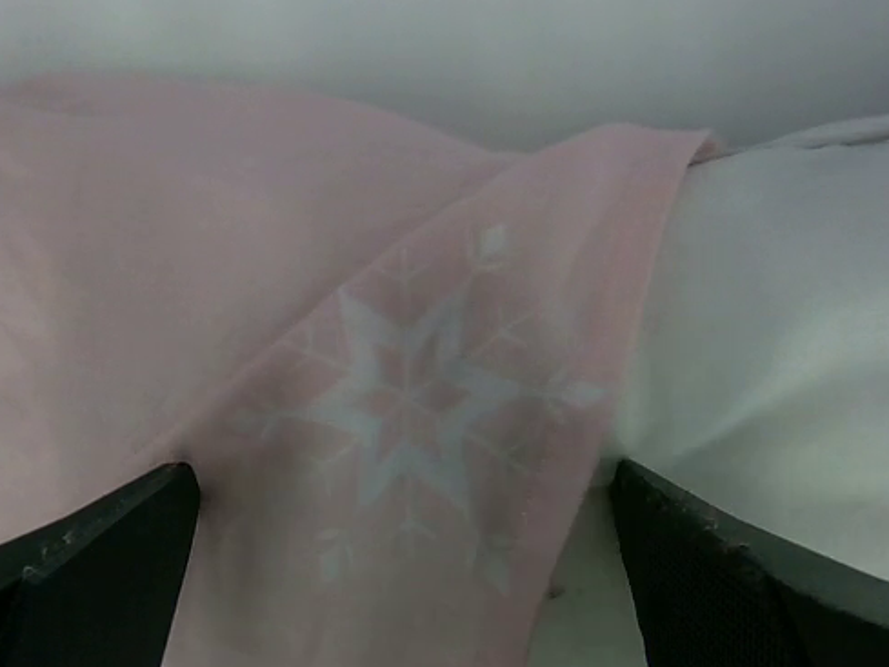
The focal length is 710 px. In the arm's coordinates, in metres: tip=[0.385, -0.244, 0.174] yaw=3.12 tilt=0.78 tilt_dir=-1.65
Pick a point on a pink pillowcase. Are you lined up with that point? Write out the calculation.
Pink pillowcase: at (400, 389)
Spot straight below the gripper: (395, 481)
Error right in the picture ≈ 0.002 m
Error up in the picture ≈ 0.019 m
Picture right, in the arm's axes = (cos(yaw), sin(yaw)) = (cos(3.12), sin(3.12)) = (-1.000, 0.022)
Picture up, in the arm's axes = (-sin(yaw), cos(yaw)) = (-0.022, -1.000)
Move = error right × picture right + error up × picture up = 0.002 × (-1.000, 0.022) + 0.019 × (-0.022, -1.000) = (-0.002, -0.019) m
Target = tip + move = (0.385, -0.244) + (-0.002, -0.019) = (0.383, -0.263) m
Length of the move = √((-0.002)² + (-0.019)²) = 0.019 m
Lined up (within 0.02 m)? 0.019 < 0.02, so yes
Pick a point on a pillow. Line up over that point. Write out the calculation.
Pillow: at (819, 317)
Spot straight below the gripper: (395, 481)
Error right in the picture ≈ 0.079 m
Error up in the picture ≈ 0.034 m
Picture right, in the arm's axes = (cos(yaw), sin(yaw)) = (cos(3.12), sin(3.12)) = (-1.000, 0.022)
Picture up, in the arm's axes = (-sin(yaw), cos(yaw)) = (-0.022, -1.000)
Move = error right × picture right + error up × picture up = 0.079 × (-1.000, 0.022) + 0.034 × (-0.022, -1.000) = (-0.080, -0.032) m
Target = tip + move = (0.385, -0.244) + (-0.080, -0.032) = (0.305, -0.276) m
Length of the move = √((-0.080)² + (-0.032)²) = 0.086 m
Lined up already (within 0.02 m)? 0.086 ≥ 0.02, so no
